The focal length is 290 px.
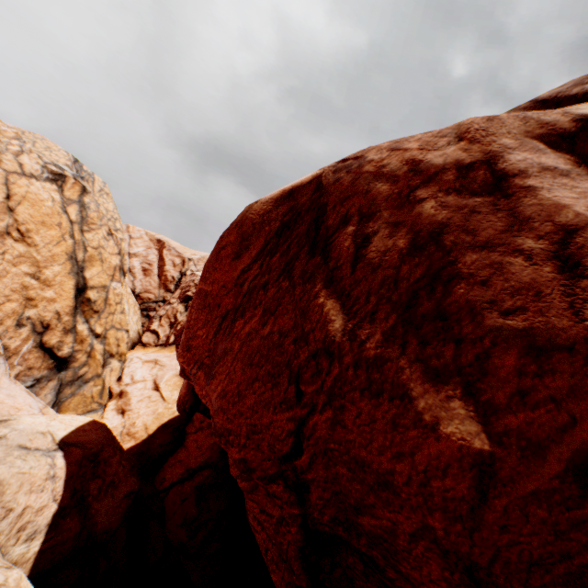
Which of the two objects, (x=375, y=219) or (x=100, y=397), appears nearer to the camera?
(x=375, y=219)

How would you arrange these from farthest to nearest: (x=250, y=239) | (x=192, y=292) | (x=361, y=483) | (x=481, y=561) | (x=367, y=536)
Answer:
(x=192, y=292)
(x=250, y=239)
(x=367, y=536)
(x=361, y=483)
(x=481, y=561)

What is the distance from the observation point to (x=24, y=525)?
680cm

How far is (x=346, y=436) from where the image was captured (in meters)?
4.50

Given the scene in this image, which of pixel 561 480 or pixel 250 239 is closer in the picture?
pixel 561 480

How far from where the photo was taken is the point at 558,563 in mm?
3100

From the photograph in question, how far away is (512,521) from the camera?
326 centimetres

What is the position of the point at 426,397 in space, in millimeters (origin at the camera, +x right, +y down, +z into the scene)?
(1687, 1314, 3736)

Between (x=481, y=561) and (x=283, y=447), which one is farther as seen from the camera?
(x=283, y=447)

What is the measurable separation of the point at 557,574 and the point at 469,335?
8.45 feet

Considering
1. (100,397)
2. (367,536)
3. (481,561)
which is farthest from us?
(100,397)

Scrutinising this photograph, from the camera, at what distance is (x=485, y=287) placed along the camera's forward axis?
3879 millimetres

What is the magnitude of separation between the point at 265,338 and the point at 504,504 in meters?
4.13

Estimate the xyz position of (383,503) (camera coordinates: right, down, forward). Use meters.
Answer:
(1.25, 2.91, 4.09)

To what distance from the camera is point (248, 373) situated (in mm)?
5922

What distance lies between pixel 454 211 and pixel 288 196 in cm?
352

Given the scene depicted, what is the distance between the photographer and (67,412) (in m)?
20.7

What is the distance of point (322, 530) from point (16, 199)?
73.0ft

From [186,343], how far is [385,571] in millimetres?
6754

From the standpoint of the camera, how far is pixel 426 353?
399 cm

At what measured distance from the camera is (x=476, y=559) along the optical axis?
11.0 ft

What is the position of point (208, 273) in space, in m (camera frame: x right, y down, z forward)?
(-2.17, -0.52, 7.44)

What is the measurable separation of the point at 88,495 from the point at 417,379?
966 cm
